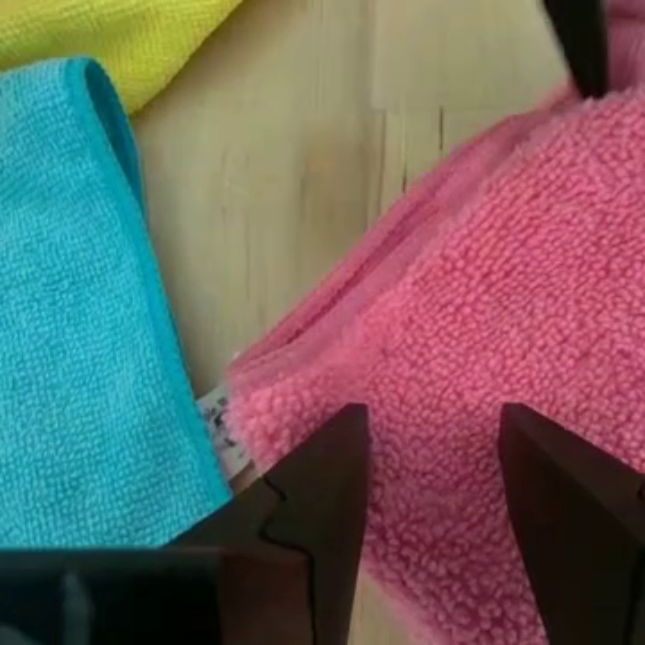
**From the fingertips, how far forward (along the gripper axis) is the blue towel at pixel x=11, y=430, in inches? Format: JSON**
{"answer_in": 0.9}

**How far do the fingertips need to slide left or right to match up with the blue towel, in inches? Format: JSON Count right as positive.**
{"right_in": -3.9}

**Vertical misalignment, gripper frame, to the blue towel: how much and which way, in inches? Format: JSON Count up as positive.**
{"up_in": -0.6}

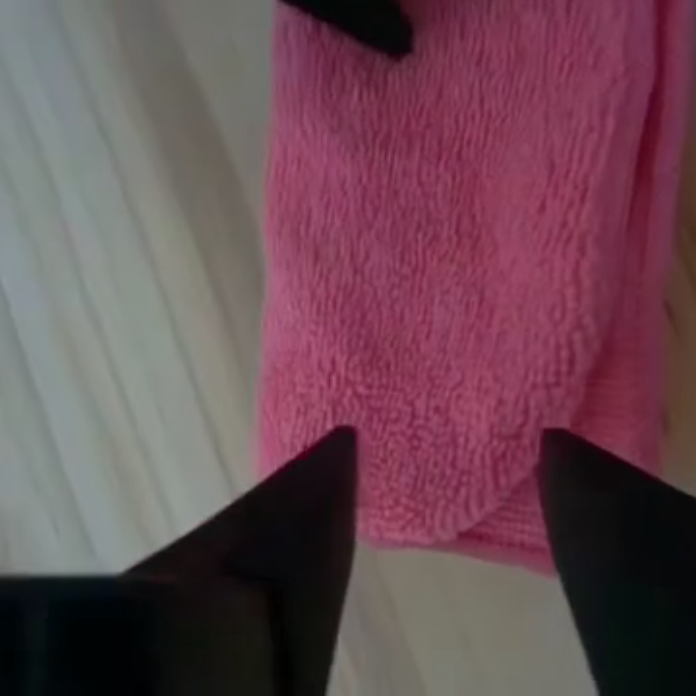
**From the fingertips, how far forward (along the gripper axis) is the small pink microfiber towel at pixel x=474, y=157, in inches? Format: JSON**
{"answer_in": 1.7}

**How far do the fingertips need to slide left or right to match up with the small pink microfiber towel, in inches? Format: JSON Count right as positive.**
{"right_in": 0.2}

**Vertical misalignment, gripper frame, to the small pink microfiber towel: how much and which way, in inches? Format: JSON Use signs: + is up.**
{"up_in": 1.9}

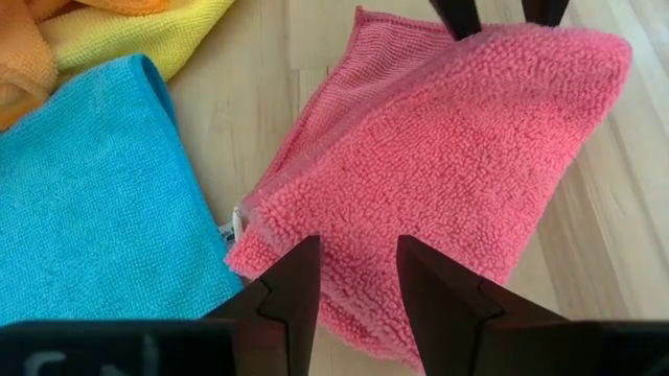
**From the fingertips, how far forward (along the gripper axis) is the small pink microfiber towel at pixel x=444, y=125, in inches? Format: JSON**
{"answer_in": 1.7}

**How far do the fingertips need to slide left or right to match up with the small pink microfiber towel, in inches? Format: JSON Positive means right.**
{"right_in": 1.4}

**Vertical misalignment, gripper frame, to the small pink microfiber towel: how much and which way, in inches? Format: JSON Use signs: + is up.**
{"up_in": 1.2}

